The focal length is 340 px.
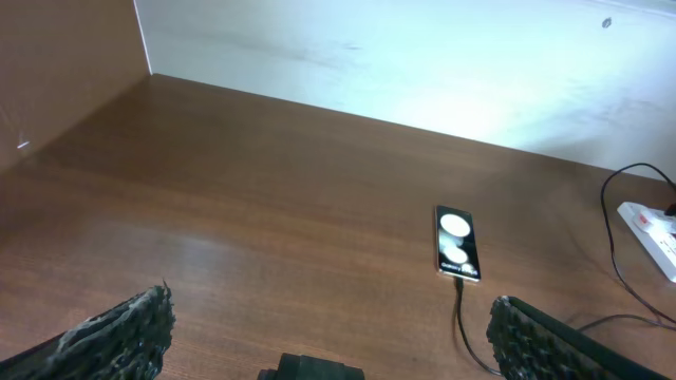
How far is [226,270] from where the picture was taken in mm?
491

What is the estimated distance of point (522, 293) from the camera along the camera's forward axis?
550 millimetres

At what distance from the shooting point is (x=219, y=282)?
47.5 cm

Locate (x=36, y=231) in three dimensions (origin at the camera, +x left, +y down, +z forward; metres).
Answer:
(0.433, 0.059, 0.486)

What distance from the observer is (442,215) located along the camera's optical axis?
66.0 cm

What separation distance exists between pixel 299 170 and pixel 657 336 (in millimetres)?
661

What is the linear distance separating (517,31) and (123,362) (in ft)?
2.949

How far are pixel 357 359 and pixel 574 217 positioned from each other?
0.595m

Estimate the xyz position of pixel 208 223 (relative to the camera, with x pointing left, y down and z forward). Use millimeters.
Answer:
(211, 53, 553)

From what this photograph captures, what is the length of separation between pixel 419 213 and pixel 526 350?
1.929 feet

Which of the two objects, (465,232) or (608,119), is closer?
(465,232)

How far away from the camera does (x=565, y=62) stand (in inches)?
30.78

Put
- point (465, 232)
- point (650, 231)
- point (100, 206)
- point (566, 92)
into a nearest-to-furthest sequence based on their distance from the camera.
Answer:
1. point (100, 206)
2. point (465, 232)
3. point (650, 231)
4. point (566, 92)

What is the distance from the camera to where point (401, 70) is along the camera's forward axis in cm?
83.7

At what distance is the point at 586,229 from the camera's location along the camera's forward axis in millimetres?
711

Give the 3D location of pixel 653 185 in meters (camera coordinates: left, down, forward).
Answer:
(-0.842, -0.015, 0.910)

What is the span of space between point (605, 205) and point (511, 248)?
1.163 feet

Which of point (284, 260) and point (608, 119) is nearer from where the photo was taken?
point (284, 260)

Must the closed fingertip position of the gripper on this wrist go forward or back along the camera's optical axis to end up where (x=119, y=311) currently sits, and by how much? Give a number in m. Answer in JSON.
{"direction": "back", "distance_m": 0.018}

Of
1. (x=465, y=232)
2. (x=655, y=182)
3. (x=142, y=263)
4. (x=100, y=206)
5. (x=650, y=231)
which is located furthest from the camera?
(x=655, y=182)

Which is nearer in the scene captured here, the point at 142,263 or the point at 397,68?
the point at 142,263

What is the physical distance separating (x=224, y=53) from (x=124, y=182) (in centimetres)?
43.3

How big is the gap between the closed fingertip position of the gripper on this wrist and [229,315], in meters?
0.395

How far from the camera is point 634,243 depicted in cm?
70.4

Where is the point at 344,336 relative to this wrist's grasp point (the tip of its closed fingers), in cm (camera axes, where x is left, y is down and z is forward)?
(-0.8, 15.6, 35.2)

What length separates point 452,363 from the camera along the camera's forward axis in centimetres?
44.3

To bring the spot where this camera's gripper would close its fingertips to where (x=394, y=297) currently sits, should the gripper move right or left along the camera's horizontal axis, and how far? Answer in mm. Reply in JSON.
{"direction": "right", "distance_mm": 83}
